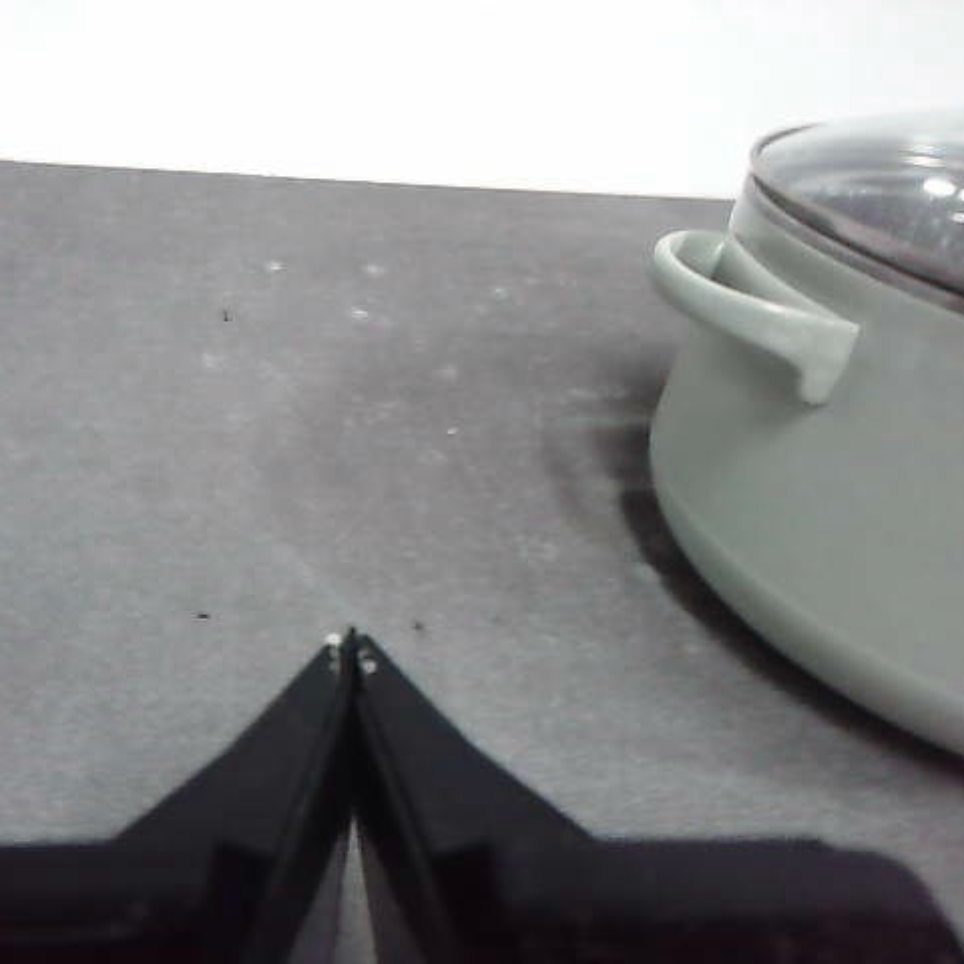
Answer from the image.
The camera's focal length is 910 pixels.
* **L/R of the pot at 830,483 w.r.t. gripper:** Right.
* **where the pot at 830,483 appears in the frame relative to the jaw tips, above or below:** Above.
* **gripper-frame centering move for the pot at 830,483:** Right by 13.9 cm; down by 2.1 cm.
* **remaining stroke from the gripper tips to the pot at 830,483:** 13.3 cm.
